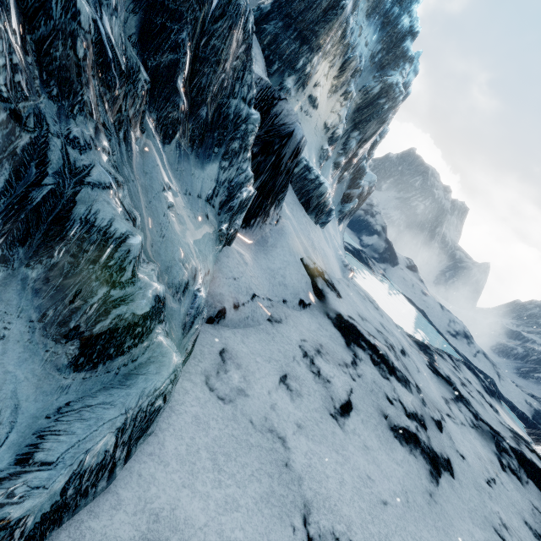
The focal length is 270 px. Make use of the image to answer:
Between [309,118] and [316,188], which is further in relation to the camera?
[309,118]

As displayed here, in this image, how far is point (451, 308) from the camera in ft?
249

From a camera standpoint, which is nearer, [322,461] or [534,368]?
[322,461]

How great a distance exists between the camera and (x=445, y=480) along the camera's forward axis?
6359 millimetres

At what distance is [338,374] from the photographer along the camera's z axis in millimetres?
6012

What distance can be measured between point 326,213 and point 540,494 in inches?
537

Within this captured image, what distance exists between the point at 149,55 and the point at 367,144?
54.1 ft

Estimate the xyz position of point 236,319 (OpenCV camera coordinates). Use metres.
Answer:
(-0.63, 0.89, 4.95)

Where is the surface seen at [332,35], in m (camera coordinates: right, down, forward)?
(2.74, -10.36, 11.95)

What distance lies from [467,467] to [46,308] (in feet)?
34.8

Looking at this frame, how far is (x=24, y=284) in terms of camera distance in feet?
6.19

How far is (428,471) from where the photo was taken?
238 inches

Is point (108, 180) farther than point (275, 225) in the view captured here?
No

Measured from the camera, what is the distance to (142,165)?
303 centimetres

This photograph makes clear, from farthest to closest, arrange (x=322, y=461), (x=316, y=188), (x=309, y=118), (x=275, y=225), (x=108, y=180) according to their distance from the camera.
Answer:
(x=309, y=118), (x=316, y=188), (x=275, y=225), (x=322, y=461), (x=108, y=180)

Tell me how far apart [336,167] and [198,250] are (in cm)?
1438

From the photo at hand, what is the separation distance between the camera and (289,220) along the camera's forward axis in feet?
31.3

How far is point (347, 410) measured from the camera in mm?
5348

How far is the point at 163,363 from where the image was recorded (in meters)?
2.42

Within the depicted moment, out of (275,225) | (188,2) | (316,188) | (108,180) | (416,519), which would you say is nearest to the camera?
(108,180)

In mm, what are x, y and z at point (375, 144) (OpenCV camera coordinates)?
(8122, -9687, 20875)

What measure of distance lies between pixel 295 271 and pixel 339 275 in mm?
5539

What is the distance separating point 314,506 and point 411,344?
43.5 feet
